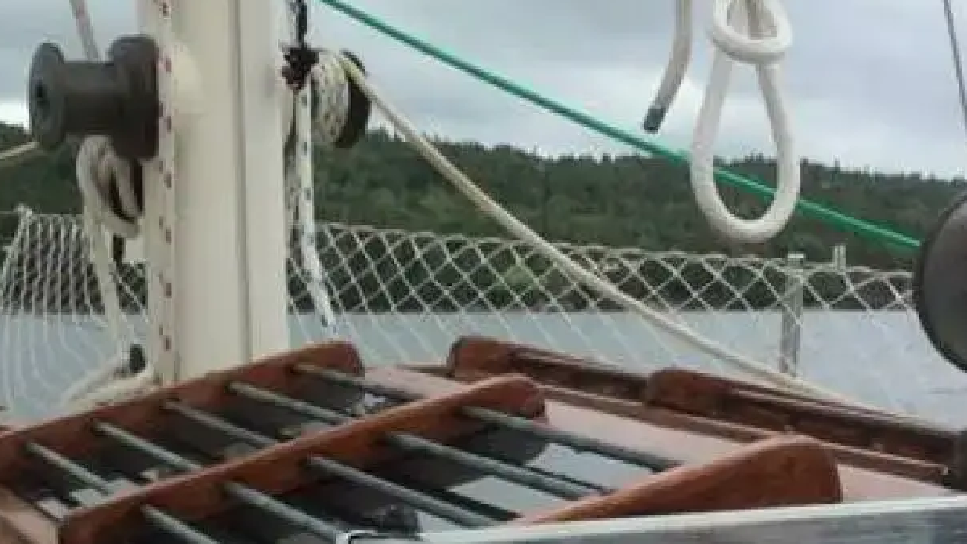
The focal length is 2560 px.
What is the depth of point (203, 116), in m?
2.61
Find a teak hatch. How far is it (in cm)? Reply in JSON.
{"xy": [324, 456], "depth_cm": 192.0}
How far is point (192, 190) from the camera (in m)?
2.61
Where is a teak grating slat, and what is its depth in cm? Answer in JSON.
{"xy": [292, 464], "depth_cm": 192.5}
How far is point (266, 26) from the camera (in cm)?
262.8
